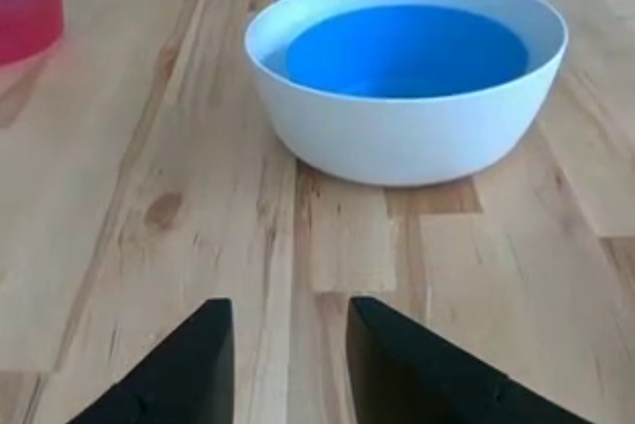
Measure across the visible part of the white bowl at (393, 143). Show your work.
True size: about 13.5 cm
Edge pixels: (255, 79), (552, 79)
Size in pixels = 552 - 255 = 297 px
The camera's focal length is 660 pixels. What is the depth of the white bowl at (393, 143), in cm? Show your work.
Distance = focal length * true size / size in pixels = 660 * 13.5 / 297 = 30.0 cm
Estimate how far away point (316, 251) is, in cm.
30.0
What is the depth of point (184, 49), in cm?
49.2
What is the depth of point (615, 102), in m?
0.372
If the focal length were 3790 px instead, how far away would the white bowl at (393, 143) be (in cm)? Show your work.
Distance = focal length * true size / size in pixels = 3790 * 13.5 / 297 = 172.3 cm
